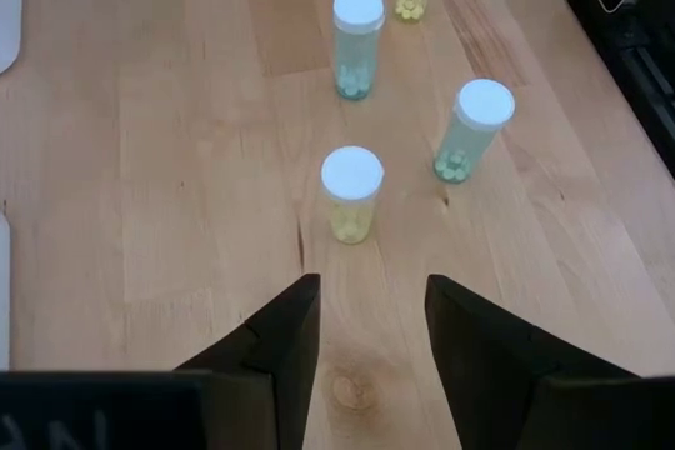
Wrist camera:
At which pixel can you see a yellow bottle, and how far away, in millimeters? -> x=351, y=194, 176 mm
